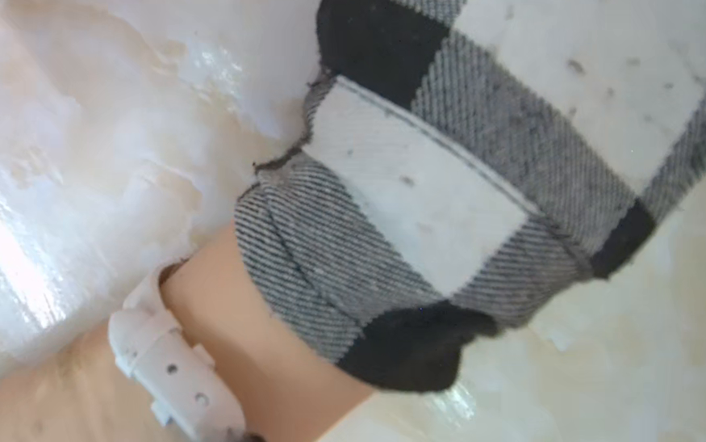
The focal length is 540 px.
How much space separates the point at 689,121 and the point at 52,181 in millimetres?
138

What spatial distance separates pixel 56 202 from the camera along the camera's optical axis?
136 millimetres

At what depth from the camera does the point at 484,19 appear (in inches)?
3.78

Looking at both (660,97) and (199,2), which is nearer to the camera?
(660,97)

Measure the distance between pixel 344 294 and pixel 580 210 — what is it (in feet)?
0.131

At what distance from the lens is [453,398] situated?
0.165 meters

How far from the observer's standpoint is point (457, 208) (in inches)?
3.81

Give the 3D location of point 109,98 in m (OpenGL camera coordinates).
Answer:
(-0.066, 0.031, -0.135)

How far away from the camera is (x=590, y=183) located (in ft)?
0.329

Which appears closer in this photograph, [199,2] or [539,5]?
[539,5]

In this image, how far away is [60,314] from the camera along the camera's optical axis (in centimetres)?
14.0

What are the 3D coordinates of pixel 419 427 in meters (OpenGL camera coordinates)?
(0.016, -0.052, -0.164)

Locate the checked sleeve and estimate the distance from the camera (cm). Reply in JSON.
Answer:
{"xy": [533, 71], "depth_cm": 9.8}

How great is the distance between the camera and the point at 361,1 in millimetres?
98

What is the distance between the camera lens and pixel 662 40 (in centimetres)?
10.3

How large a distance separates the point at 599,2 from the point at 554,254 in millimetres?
40

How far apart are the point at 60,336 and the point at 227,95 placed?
0.259 feet

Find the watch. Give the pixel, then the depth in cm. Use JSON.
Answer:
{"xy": [171, 367], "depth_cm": 9.7}
